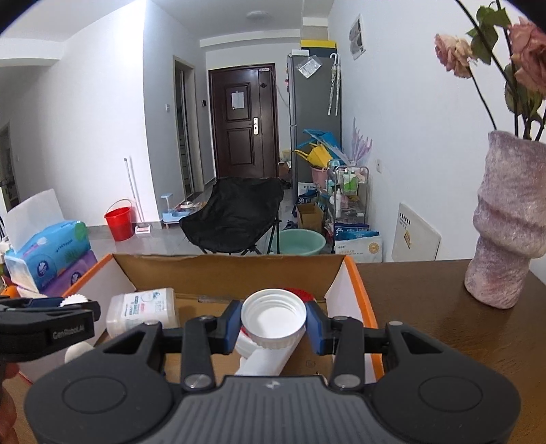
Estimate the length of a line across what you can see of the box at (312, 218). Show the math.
Actual size ≈ 21.2 cm
Opposite edges: (297, 218), (323, 218)
Size in pixels = 323 − 297 = 26 px
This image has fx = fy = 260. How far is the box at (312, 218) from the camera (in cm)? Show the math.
Distance from the camera = focal length × actual size / size in pixels = 260 × 21.2 / 26 = 212.0 cm
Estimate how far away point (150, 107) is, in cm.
218.5
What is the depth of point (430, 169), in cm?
89.4
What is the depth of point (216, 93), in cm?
388.7
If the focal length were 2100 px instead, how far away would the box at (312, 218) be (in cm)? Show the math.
Distance from the camera = focal length × actual size / size in pixels = 2100 × 21.2 / 26 = 1712.3 cm
